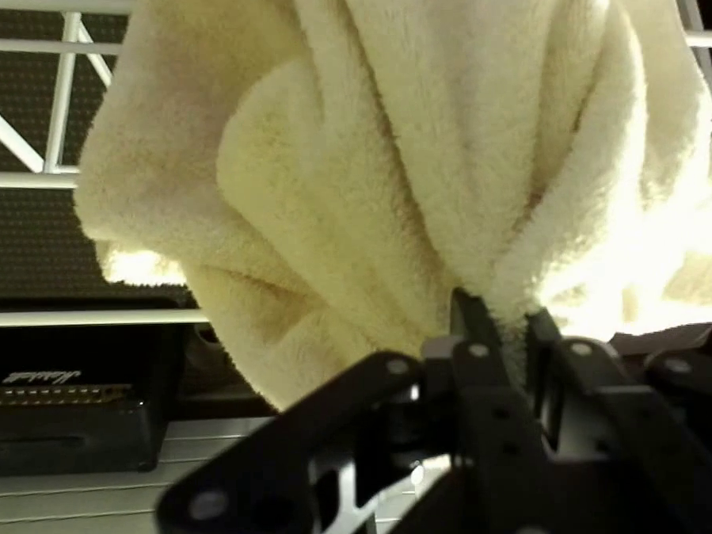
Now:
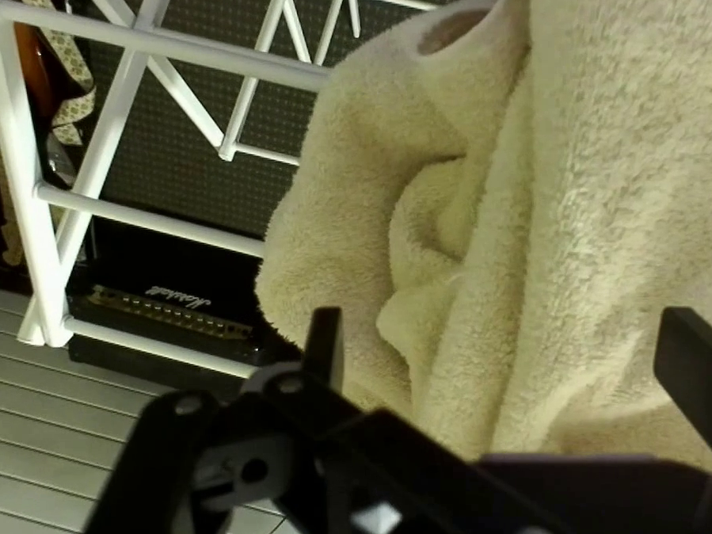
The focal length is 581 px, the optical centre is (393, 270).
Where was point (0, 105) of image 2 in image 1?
out of view
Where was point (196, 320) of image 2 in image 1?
[68, 392]
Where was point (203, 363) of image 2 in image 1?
[58, 318]
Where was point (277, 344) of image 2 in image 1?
[163, 396]
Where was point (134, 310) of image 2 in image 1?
out of view
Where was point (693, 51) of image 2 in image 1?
out of view
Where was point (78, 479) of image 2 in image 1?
out of view
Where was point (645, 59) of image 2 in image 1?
out of view
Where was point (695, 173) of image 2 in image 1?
out of view
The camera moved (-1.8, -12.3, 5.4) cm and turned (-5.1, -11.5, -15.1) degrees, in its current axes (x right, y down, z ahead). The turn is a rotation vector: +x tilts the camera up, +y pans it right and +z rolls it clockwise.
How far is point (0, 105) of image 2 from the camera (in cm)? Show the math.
Same point in image 1: out of view, so can't triangulate
Depth by eye ≈ 31.7 cm
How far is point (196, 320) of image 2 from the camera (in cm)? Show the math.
Same point in image 1: (68, 392)
Lens distortion: small
Without the rotation = (68, 392) rotated by (5.1, 11.5, 15.1) degrees = (197, 265)
Parallax in y = 265 − 320 = -55 px
Pixels from centre = 265 − 270 = -5 px
Depth = (focal length × move down − pixels from centre × move ahead) / parallax = (581 × (-12.3) − (-5) × 5.4) / (-55) = (-7146.3 − (-27)) / (-55) = -7119.3 / (-55) = 129.4 cm
